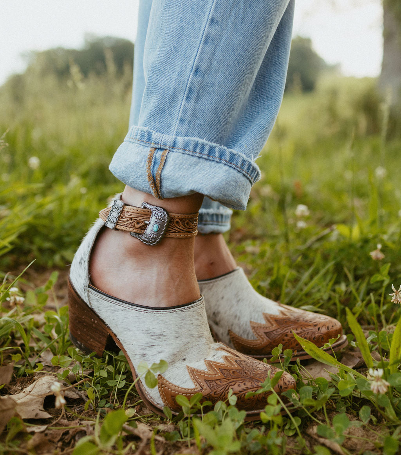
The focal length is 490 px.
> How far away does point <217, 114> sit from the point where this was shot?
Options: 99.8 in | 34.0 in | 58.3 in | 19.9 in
19.9 in
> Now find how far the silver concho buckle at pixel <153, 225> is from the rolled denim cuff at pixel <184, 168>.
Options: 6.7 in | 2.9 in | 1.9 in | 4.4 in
2.9 in
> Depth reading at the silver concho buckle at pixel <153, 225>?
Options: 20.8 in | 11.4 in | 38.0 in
20.8 in
